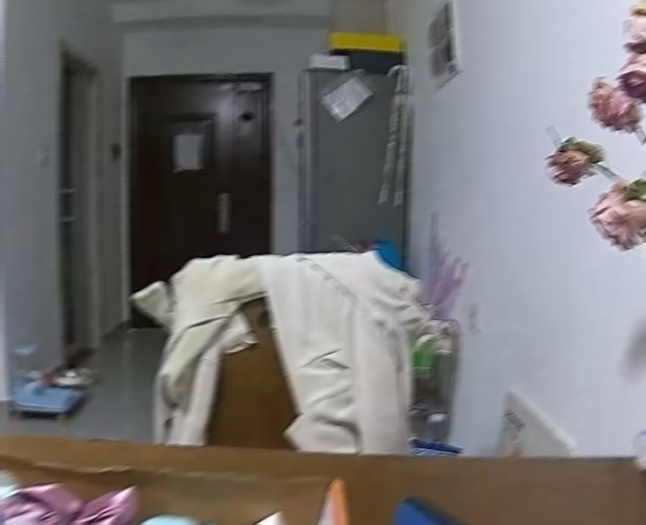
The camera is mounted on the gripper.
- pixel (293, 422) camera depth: 1.22 m
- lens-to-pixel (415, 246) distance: 3.01 m
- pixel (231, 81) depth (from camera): 4.84 m
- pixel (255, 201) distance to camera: 4.94 m
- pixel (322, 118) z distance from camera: 3.16 m
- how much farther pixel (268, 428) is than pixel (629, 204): 0.58 m
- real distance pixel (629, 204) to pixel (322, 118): 2.63 m
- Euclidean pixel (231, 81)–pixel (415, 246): 2.59 m
